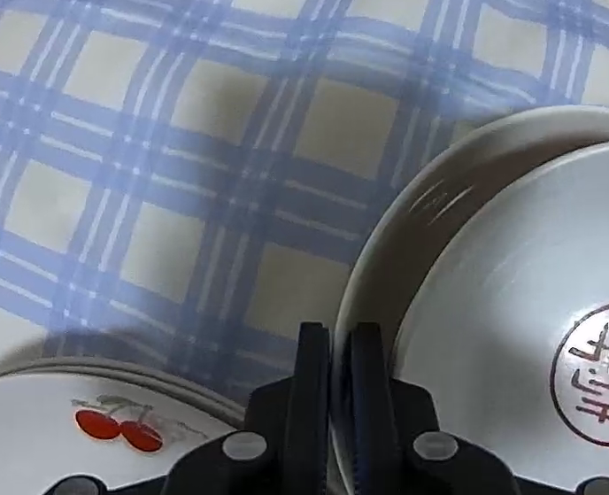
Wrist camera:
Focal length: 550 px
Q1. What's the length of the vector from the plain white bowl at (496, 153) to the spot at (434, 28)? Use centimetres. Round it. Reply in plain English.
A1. Going straight from the plain white bowl at (496, 153) to the spot at (434, 28) covers 8 cm.

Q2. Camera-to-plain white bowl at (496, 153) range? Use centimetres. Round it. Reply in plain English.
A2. Looking through the camera, the plain white bowl at (496, 153) is about 13 cm away.

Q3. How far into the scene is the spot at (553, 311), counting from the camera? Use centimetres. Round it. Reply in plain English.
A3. Measured from the camera, the spot at (553, 311) is 13 cm away.

